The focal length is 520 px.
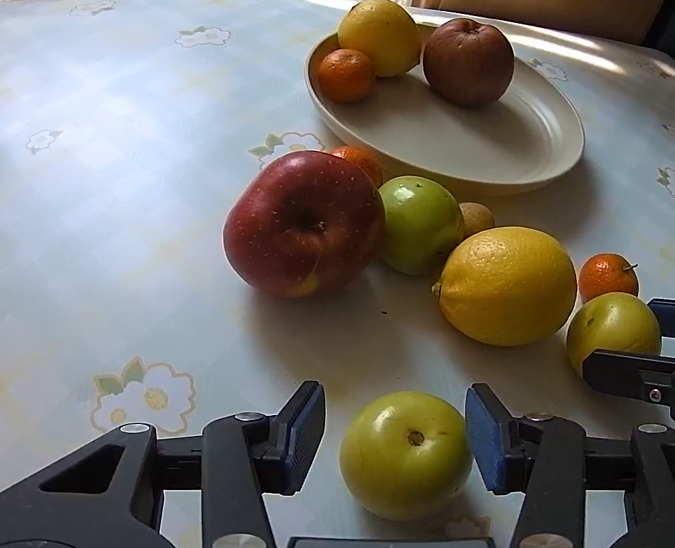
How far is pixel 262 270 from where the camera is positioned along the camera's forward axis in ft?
0.673

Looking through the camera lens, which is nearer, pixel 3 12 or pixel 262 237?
pixel 262 237

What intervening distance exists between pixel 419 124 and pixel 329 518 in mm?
253

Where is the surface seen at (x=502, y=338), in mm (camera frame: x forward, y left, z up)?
(217, -71, -28)

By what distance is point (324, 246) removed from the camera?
20.5 cm

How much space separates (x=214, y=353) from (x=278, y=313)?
0.115 feet

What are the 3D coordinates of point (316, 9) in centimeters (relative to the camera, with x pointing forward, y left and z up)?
(44.3, 2.4, 24.6)

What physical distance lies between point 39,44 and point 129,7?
0.315 feet

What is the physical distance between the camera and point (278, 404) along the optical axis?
0.210m

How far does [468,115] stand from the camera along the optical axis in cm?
34.9

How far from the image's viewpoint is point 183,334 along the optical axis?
22.3 cm

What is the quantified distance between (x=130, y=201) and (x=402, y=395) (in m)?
0.181

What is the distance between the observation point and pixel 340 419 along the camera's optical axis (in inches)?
8.26

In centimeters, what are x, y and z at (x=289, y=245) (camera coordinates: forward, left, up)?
(20.2, 1.9, 1.1)

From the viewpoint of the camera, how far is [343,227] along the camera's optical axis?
0.209 m

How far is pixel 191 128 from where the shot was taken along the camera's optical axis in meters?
0.309

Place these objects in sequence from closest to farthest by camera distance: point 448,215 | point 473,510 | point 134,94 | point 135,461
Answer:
point 135,461 < point 473,510 < point 448,215 < point 134,94

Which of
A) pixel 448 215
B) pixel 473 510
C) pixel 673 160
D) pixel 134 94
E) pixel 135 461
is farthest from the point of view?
pixel 673 160

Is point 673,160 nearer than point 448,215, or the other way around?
point 448,215

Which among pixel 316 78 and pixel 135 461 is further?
pixel 316 78

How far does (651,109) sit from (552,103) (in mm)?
170

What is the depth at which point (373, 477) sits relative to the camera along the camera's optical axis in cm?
16.1

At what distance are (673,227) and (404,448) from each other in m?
0.285
